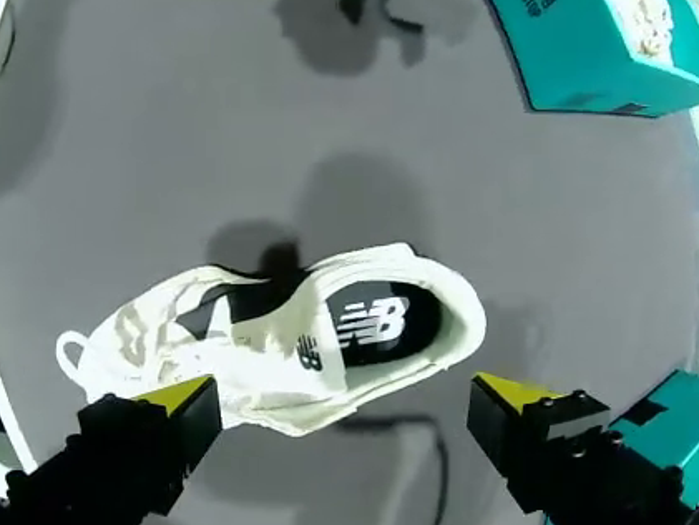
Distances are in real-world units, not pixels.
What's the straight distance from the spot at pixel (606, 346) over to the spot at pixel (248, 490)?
42.0 cm

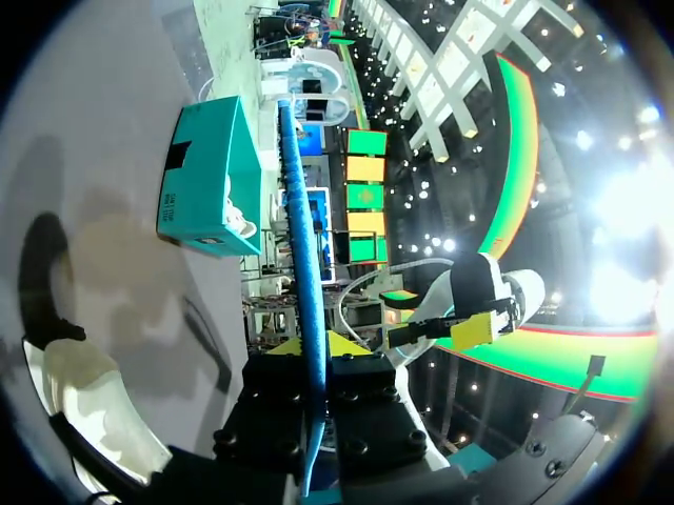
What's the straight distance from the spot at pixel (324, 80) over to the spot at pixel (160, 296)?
625.9 cm

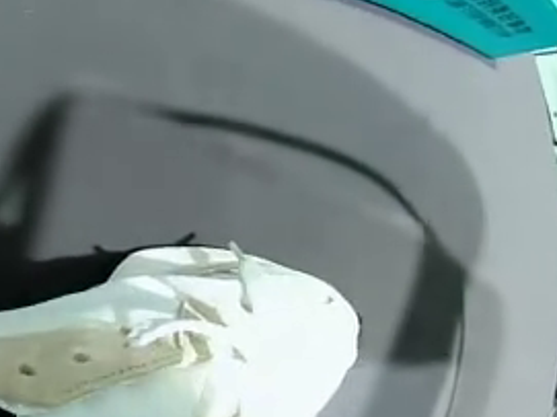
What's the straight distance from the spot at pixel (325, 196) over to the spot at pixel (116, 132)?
13.9 cm

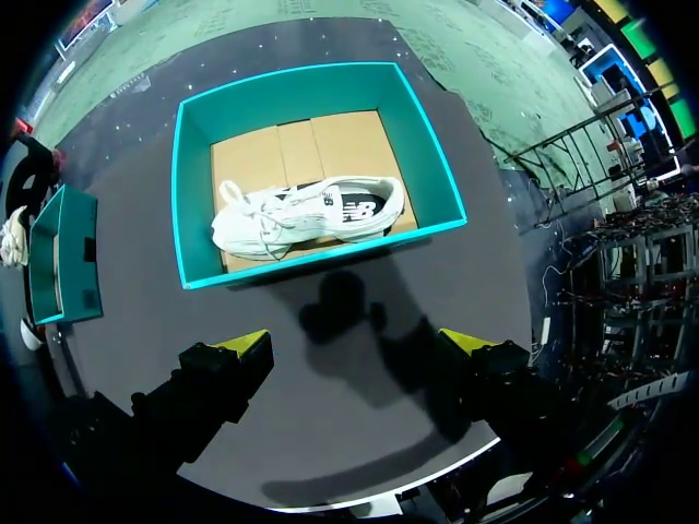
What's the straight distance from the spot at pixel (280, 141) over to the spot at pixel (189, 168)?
18.1 cm

